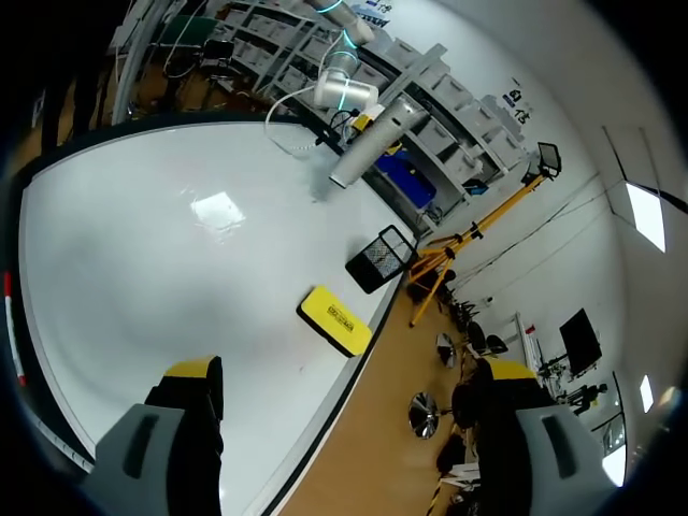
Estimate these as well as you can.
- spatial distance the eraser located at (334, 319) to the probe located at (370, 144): 11 inches.
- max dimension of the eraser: 4 inches.
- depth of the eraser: 12 inches.
